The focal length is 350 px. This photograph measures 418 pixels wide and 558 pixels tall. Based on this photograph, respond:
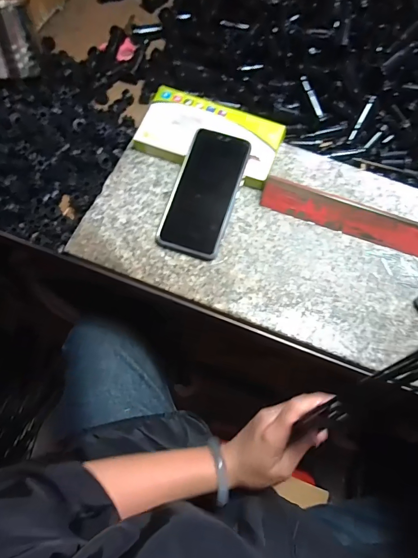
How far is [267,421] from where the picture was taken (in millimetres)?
346

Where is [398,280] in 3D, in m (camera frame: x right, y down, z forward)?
(0.230, 0.002, 0.404)

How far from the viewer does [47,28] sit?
1.990 feet

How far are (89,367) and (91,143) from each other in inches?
12.05

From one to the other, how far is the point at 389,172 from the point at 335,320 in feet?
0.775

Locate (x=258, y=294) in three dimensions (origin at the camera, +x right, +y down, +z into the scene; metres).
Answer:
(0.059, 0.019, 0.400)

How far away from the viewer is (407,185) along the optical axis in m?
0.463

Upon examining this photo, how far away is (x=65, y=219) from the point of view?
461mm

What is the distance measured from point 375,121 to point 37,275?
70.2cm

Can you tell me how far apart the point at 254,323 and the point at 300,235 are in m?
0.130

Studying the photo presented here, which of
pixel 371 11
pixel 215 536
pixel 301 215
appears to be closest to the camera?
pixel 215 536

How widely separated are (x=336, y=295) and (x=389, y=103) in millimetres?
300

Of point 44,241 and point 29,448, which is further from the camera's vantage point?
point 29,448

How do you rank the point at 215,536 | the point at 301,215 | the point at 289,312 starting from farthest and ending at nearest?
1. the point at 301,215
2. the point at 289,312
3. the point at 215,536

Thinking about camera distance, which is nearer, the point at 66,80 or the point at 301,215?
the point at 301,215

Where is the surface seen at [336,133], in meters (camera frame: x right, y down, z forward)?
(0.183, -0.204, 0.496)

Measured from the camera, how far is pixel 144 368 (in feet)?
1.686

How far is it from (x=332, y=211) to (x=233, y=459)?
31.1 centimetres

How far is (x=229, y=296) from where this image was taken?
400 millimetres

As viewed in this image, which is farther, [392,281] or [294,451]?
[392,281]

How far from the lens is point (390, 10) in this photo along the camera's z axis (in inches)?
18.93

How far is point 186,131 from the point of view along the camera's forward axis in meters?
0.462

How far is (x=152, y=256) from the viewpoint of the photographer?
0.420 meters
